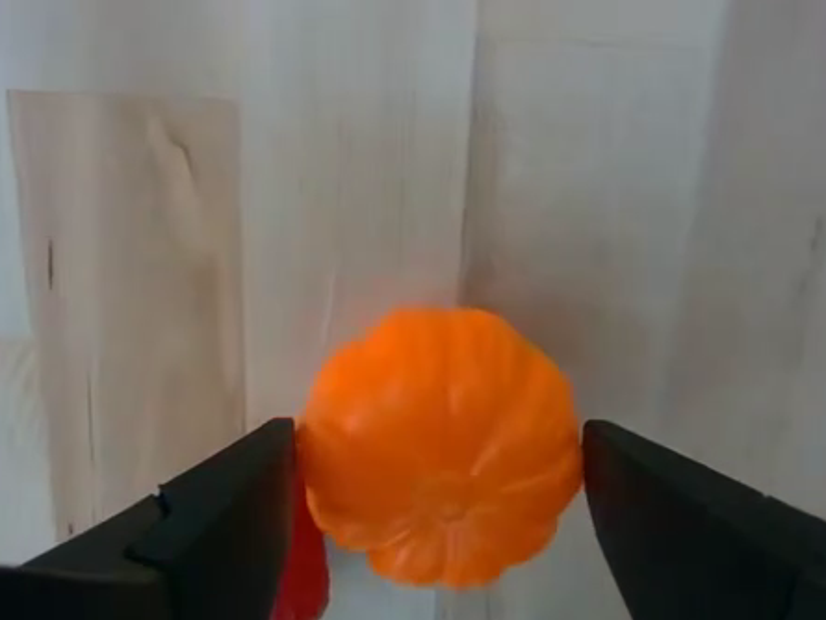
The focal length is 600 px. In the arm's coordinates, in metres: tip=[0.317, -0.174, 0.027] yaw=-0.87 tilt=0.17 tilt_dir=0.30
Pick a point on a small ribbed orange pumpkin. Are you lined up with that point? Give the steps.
Small ribbed orange pumpkin: at (437, 446)
Where the gripper would land: (441, 444)
Offset right in the picture ≈ -0.003 m
Offset up in the picture ≈ 0.004 m
Picture right, in the arm's axes = (cos(yaw), sin(yaw)) = (cos(-0.87), sin(-0.87)) = (0.645, -0.764)
Picture up, in the arm's axes = (-sin(yaw), cos(yaw)) = (0.764, 0.645)
Move = offset right × picture right + offset up × picture up = -0.003 × (0.645, -0.764) + 0.004 × (0.764, 0.645) = (0.001, 0.005) m
Goal = tip + move = (0.317, -0.174) + (0.001, 0.005) = (0.318, -0.169) m
Length of the move = √(0.001² + 0.005²) = 0.005 m
Lined up (within 0.02 m)? 0.005 < 0.02, so yes
